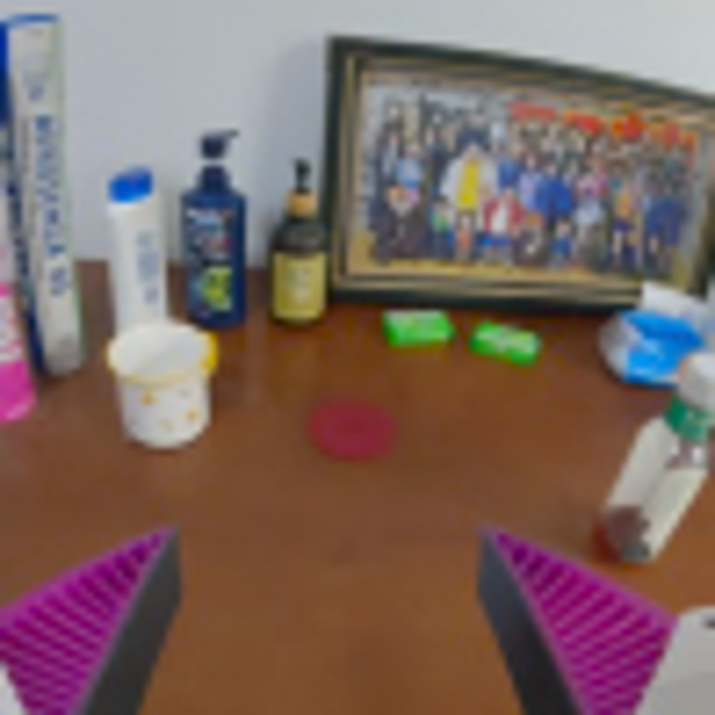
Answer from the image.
What's the z-distance of the desk at (335, 581) from the camera? Reply in plain English.
I'd say 49 cm.
For this image, determine the depth of the blue label at (213, 227). Reply in plain English.
Maybe 69 cm.
In terms of distance to the camera, which is greater: the point at (415, 631) or the point at (169, 198)? Reply in plain English.
The point at (169, 198) is more distant.
The point at (473, 509) is how far from the camera? Reply in plain English.
That's 56 cm.
